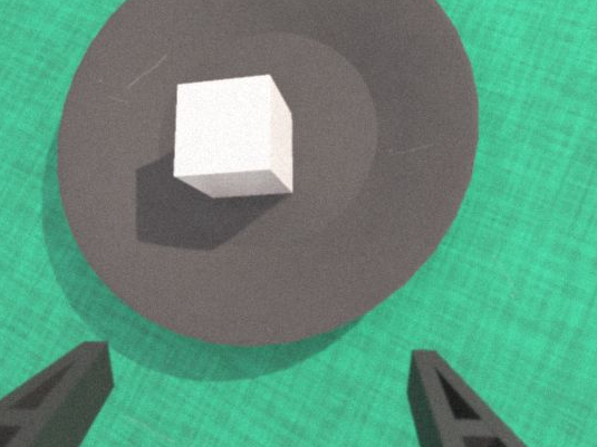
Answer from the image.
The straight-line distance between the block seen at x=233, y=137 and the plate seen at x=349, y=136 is 5.5cm.
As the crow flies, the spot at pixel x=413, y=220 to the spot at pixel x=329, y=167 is 4.5cm.
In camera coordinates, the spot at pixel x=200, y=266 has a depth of 19.2cm.
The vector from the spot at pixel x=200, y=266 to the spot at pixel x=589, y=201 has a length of 16.1cm.
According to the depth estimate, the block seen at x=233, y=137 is 16.5cm from the camera.
